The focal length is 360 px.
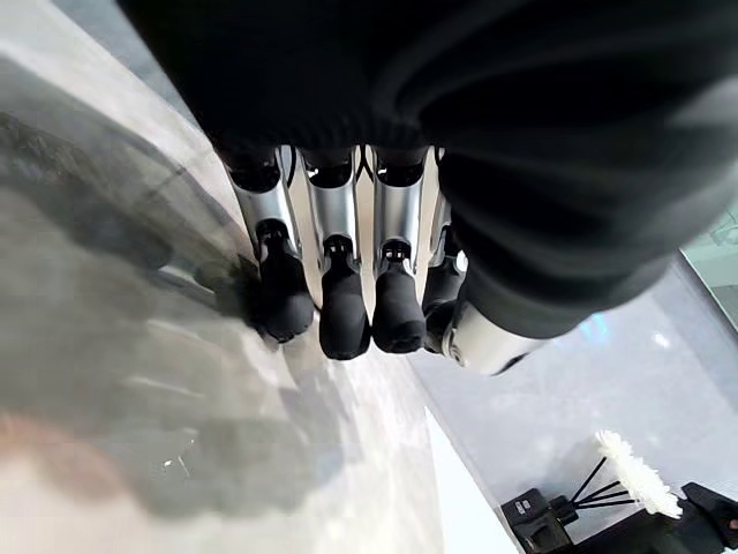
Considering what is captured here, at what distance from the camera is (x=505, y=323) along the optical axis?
0.09m

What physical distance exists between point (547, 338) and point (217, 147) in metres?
0.10

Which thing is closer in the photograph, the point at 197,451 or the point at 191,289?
the point at 197,451

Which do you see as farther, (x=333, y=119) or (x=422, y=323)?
(x=422, y=323)

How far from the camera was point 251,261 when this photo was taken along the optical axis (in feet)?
0.45

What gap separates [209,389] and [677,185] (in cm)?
8.1

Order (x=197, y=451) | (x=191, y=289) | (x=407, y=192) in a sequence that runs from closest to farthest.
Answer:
(x=197, y=451), (x=191, y=289), (x=407, y=192)

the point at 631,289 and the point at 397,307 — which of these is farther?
the point at 397,307

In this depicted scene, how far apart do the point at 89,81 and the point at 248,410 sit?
0.09m

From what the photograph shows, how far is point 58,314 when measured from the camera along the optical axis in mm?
50

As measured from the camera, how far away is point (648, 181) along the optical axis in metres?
0.04

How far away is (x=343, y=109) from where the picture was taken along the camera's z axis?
0.07 meters

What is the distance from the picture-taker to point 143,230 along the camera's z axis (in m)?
0.08

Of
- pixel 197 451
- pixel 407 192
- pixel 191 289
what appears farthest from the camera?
pixel 407 192

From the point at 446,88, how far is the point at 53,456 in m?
0.07

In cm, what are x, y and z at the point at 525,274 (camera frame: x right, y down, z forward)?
(2.8, -0.5, 6.9)

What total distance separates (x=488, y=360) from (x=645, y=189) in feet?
0.24

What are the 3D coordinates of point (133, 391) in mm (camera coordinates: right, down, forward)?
(-36, 14, 55)

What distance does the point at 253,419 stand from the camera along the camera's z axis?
0.08 meters

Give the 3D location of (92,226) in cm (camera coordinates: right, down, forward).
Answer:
(-5.1, -1.3, 6.5)

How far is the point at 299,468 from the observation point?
0.09 metres

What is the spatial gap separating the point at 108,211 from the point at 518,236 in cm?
7.8

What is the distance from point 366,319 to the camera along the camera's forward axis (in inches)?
4.90
